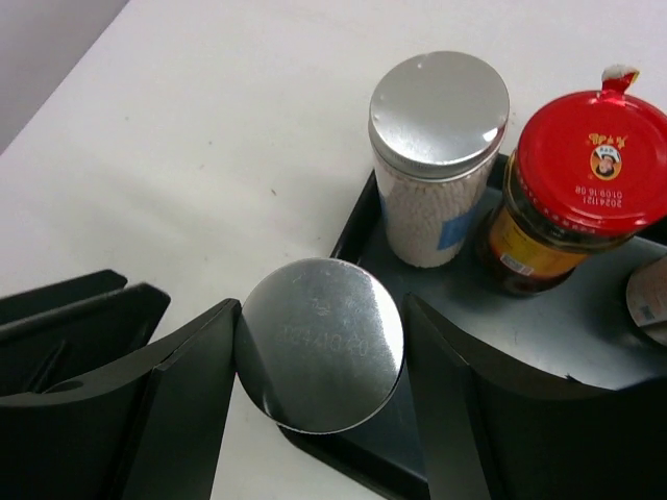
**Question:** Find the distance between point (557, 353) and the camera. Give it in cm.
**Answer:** 26.9

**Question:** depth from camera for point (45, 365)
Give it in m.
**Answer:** 0.128

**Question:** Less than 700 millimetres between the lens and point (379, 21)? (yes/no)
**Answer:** Yes

